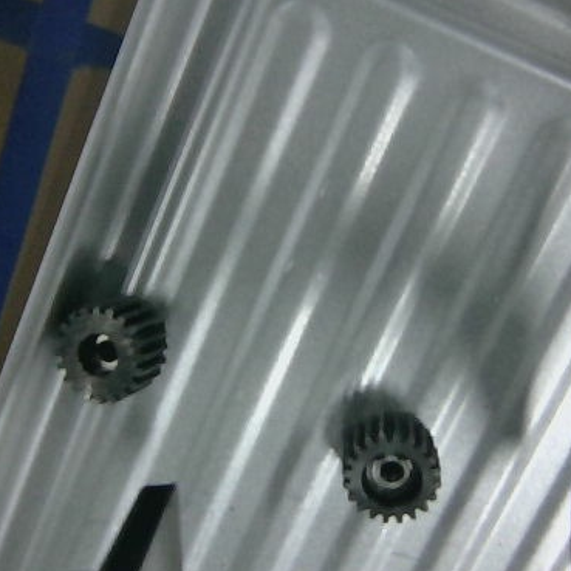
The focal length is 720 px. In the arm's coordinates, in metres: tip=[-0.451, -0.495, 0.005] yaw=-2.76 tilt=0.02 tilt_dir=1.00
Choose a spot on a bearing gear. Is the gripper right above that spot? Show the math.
Bearing gear: at (389, 449)
Going straight down, the gripper lands at: (371, 503)
Gap right in the image ≈ 0.004 m
Gap up in the image ≈ 0.012 m
Image right, in the arm's axes = (cos(yaw), sin(yaw)) = (cos(-2.76), sin(-2.76)) = (-0.928, -0.372)
Image up, in the arm's axes = (-sin(yaw), cos(yaw)) = (0.372, -0.928)
Move = gap right * image right + gap up * image up = 0.004 * (-0.928, -0.372) + 0.012 * (0.372, -0.928) = (0.001, -0.013) m
Target = tip + move = (-0.451, -0.495) + (0.001, -0.013) = (-0.450, -0.508) m
Distance to move = sqrt(0.001^2 + (-0.013)^2) = 0.013 m
Lined up (within 0.02 m)? 0.013 < 0.02, so yes
